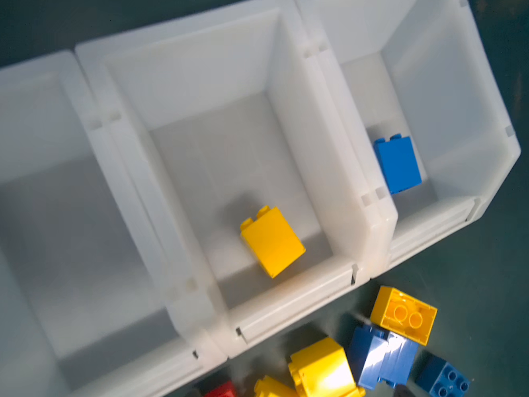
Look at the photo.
If I push the blue lego seen at column 398, row 164 from its right side, will it move toward the centre or away from the centre of the photo?

toward the centre

Would the right arm have the shorter reach to the blue lego seen at column 398, row 164, if arms stood at the photo's left and right edges?

yes

